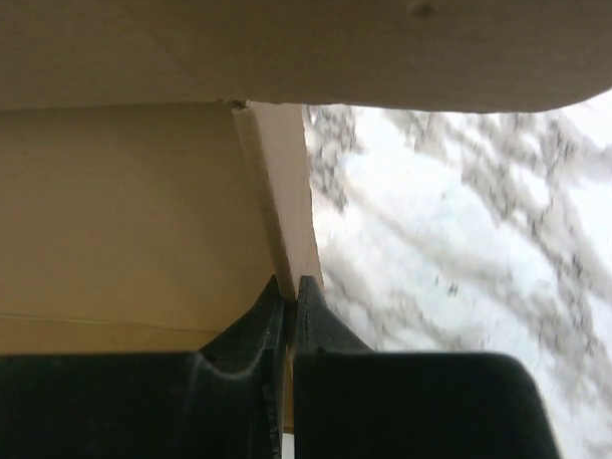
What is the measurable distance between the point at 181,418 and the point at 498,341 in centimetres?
29.0

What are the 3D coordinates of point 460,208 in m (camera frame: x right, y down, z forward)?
(0.122, -0.017, 0.309)

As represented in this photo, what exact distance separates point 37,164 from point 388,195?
237mm

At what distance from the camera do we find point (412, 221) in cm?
31.2

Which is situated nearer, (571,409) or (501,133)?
(571,409)

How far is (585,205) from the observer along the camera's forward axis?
0.295 m

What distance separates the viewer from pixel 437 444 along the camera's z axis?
2.8 cm

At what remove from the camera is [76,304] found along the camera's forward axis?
8.19 inches

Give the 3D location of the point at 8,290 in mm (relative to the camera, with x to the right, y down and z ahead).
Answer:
(-158, 33, 209)

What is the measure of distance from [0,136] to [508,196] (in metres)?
0.320

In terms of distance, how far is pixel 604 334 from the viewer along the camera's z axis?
10.61 inches

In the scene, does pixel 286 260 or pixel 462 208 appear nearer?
pixel 286 260

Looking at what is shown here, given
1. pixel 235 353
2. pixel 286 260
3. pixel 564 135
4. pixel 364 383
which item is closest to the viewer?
pixel 364 383

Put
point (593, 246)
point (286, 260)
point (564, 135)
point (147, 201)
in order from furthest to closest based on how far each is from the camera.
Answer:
point (564, 135), point (593, 246), point (147, 201), point (286, 260)

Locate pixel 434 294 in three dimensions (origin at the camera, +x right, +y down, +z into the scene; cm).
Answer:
(9.8, 4.9, 29.5)

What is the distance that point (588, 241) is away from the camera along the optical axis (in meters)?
0.288

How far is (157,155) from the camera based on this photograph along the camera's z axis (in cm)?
16.8

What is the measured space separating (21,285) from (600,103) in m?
0.423

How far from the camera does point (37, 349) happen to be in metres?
0.207

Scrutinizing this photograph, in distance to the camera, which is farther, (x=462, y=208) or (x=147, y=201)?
(x=462, y=208)

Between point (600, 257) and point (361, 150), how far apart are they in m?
0.199

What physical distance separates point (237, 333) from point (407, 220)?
246mm

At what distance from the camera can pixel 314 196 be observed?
13.02 inches
